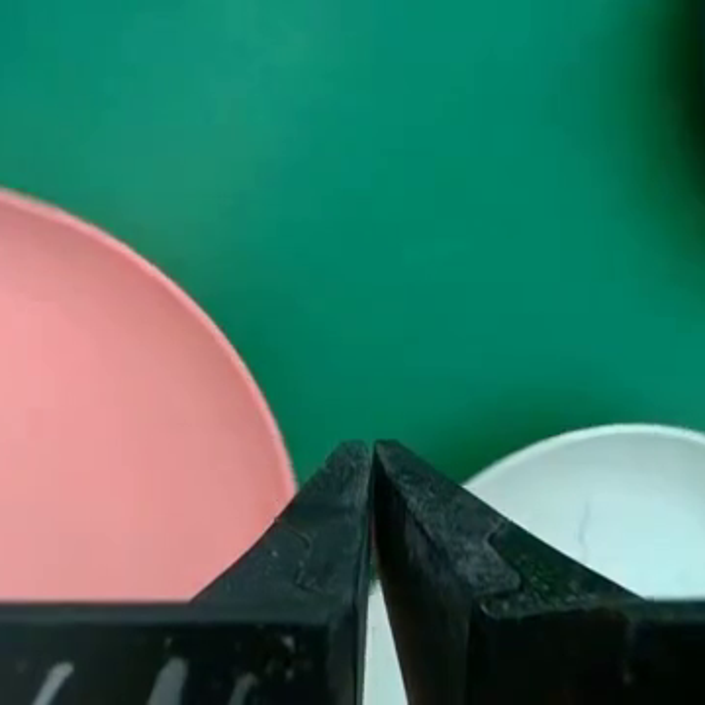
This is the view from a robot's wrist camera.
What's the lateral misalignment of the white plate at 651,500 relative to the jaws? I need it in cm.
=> right 11.2
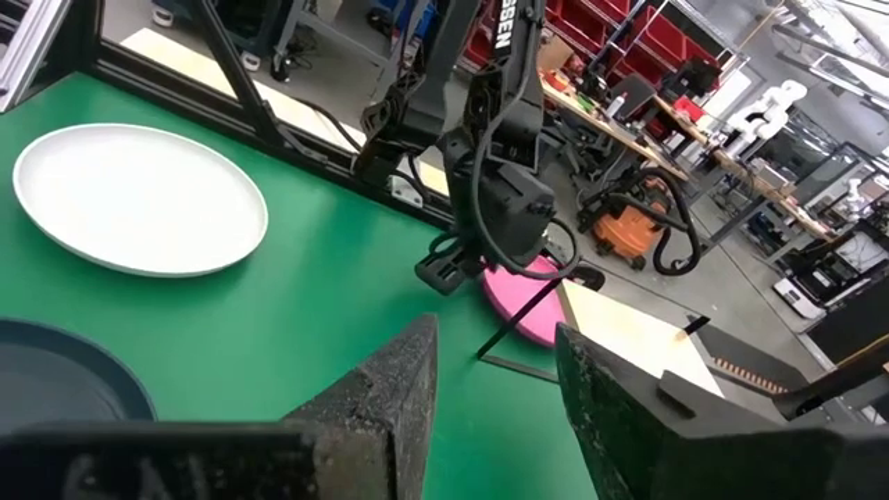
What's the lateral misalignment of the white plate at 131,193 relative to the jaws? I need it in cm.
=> left 30.2
